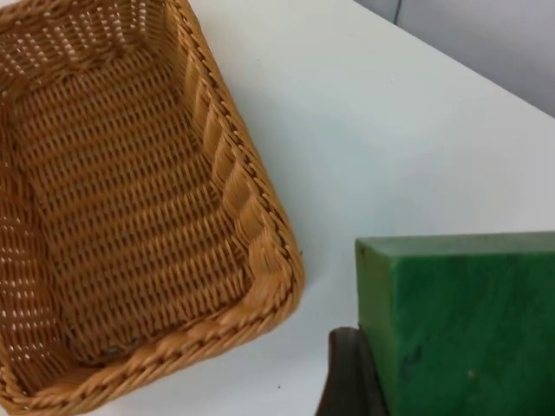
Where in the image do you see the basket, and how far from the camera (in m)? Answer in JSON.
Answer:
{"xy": [261, 235], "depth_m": 0.343}

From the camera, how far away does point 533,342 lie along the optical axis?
0.078m

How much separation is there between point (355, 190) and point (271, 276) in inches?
4.29

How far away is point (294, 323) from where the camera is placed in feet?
1.210

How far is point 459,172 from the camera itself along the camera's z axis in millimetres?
402

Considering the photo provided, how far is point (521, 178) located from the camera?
39.8 cm

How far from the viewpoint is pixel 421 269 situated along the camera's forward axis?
0.080 m

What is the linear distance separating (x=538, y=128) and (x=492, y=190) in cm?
6.5

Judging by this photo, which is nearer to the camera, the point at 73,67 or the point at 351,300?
the point at 351,300

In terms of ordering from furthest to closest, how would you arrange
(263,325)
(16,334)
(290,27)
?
(290,27) → (16,334) → (263,325)

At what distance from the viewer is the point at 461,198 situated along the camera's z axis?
395 mm

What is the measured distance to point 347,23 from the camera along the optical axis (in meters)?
0.453

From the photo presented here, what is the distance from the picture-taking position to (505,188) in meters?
0.396

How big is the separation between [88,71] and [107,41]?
0.029 metres

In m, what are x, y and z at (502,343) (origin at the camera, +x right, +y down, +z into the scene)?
(0.033, 0.018, 0.079)

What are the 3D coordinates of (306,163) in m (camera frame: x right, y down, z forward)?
(0.023, -0.046, 0.411)

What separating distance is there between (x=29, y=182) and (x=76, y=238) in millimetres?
62
